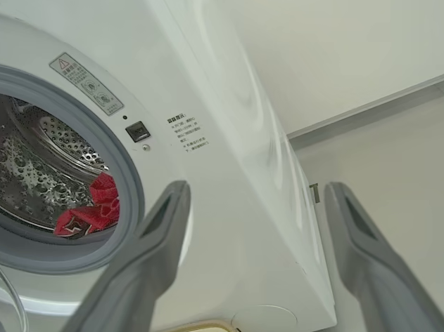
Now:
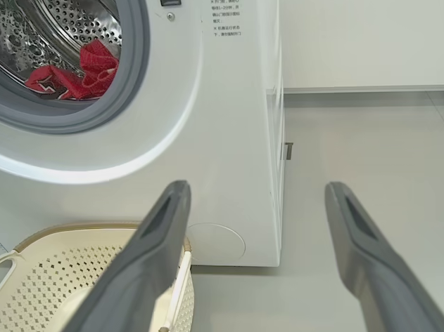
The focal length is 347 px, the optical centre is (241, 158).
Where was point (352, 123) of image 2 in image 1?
[369, 142]
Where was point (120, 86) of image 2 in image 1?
[128, 213]
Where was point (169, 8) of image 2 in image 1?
[141, 141]
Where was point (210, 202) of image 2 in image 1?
[245, 286]
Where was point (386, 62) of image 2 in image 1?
[380, 74]
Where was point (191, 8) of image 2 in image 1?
[158, 137]
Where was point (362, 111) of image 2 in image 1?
[375, 126]
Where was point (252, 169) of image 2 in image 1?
[270, 246]
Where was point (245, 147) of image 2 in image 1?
[254, 230]
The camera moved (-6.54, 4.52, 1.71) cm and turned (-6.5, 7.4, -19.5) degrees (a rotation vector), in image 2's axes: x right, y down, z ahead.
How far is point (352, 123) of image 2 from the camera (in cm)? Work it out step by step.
Match in image 1: (369, 142)
Lens distortion: small
Without the rotation = (369, 142) rotated by (6.5, -7.4, 19.5) degrees = (326, 139)
Parallax in x = 326 - 352 = -26 px
Pixels from centre = 326 - 241 = 85 px
Depth = (focal length × move right - pixels from centre × move ahead) / parallax = (347 × (-6.54) - 85 × 1.71) / (-26) = (-2269.38 - 145.35) / (-26) = -2414.73 / (-26) = 92.9 cm
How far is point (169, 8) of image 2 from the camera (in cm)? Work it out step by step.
Match in image 1: (141, 141)
Lens distortion: small
Without the rotation = (141, 141) rotated by (6.5, -7.4, 19.5) degrees = (108, 58)
Parallax in x = 108 - 169 = -61 px
Pixels from centre = 108 - 241 = -133 px
Depth = (focal length × move right - pixels from centre × move ahead) / parallax = (347 × (-6.54) - (-133) × 1.71) / (-61) = (-2269.38 - (-227.43)) / (-61) = -2041.95 / (-61) = 33.5 cm
